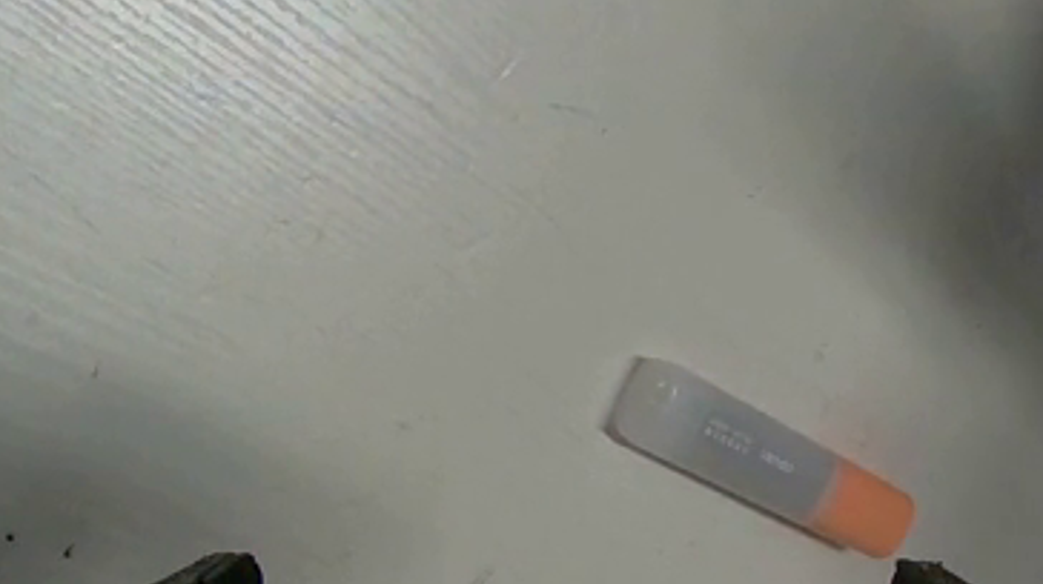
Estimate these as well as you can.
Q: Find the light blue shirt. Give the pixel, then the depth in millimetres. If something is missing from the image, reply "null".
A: null
